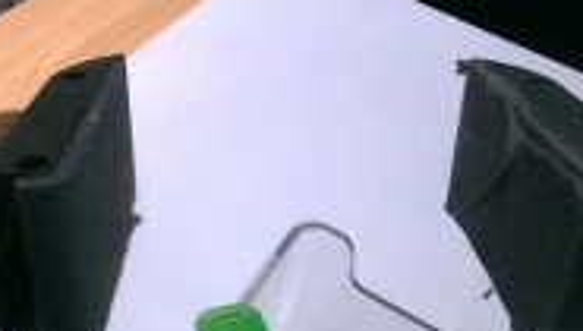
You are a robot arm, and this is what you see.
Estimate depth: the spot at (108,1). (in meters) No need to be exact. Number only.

0.44

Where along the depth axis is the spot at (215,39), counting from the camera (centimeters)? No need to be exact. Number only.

40

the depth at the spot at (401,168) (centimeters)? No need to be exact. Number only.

35

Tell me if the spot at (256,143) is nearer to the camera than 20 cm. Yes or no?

no

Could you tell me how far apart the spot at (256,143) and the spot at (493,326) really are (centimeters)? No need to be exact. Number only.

14

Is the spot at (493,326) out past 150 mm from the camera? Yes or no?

yes

